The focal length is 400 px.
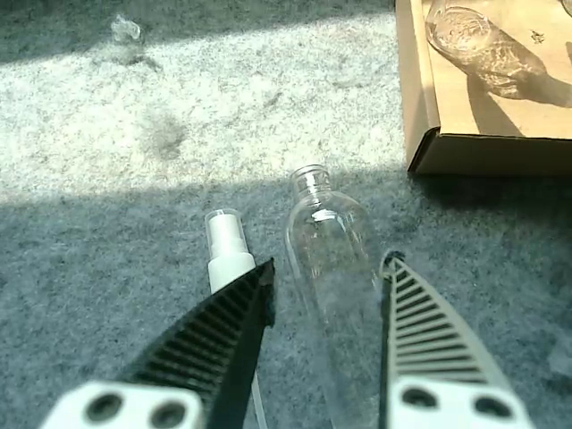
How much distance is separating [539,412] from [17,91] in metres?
0.328

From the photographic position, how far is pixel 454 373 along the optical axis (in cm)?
8.2

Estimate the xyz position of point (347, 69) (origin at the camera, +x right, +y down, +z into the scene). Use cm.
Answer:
(3.7, -8.7, 24.1)

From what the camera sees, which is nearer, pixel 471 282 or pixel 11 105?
pixel 471 282

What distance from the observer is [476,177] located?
0.691ft

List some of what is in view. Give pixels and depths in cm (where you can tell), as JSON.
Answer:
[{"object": "carpet", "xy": [108, 269], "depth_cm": 20.5}, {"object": "capless bottle", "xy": [335, 269]}]

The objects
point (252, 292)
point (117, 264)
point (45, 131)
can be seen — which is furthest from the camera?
point (45, 131)

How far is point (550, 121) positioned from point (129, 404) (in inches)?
9.44

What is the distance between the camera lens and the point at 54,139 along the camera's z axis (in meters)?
0.236

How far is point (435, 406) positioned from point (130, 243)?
0.175m

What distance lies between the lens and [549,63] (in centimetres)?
23.2

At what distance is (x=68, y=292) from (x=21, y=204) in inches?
2.40

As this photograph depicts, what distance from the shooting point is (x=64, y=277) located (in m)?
0.205

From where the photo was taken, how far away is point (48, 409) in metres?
0.183

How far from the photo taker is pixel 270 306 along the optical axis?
126mm

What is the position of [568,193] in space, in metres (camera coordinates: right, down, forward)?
(0.143, -0.011, 0.204)

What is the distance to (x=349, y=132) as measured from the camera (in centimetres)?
22.6

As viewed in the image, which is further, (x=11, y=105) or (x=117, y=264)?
(x=11, y=105)
